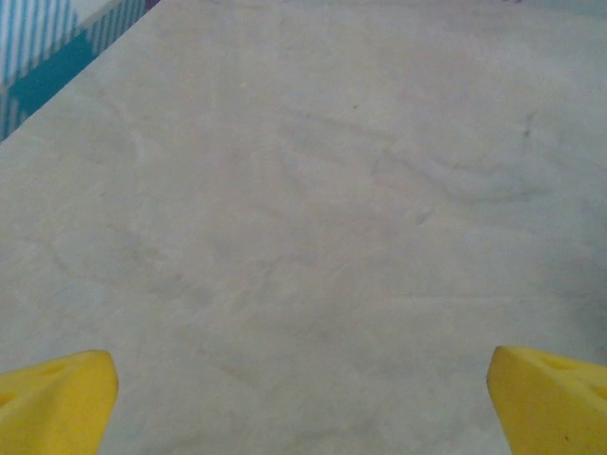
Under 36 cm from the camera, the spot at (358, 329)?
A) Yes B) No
A
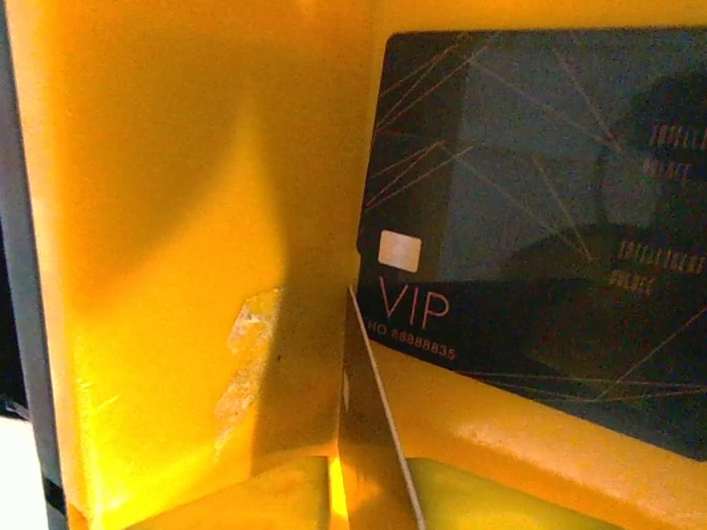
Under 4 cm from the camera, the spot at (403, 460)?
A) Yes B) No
B
